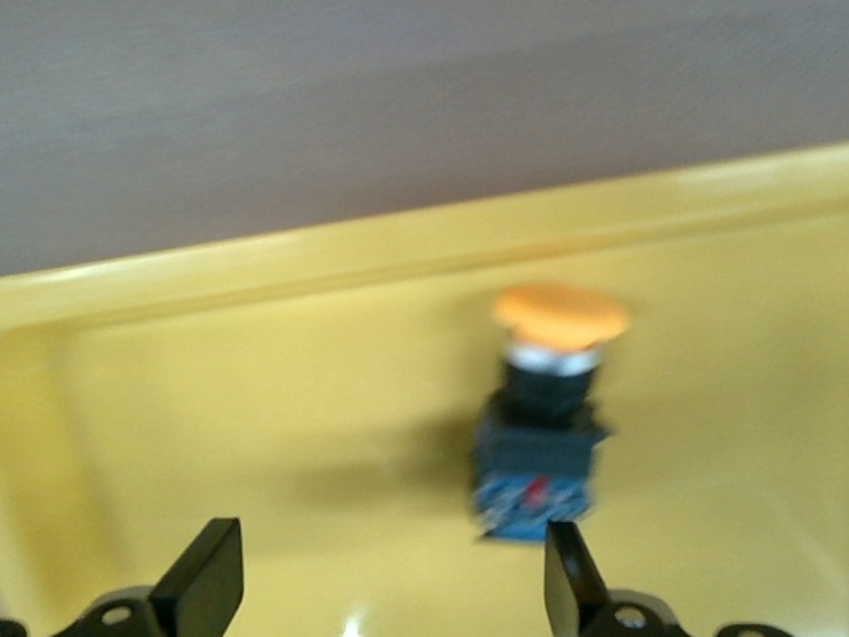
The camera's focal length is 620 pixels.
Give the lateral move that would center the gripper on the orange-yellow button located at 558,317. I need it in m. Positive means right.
0.044
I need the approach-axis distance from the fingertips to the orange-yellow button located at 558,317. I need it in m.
0.016
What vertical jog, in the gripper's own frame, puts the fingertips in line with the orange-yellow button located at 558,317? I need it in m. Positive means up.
0.059
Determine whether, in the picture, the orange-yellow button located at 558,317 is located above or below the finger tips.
above
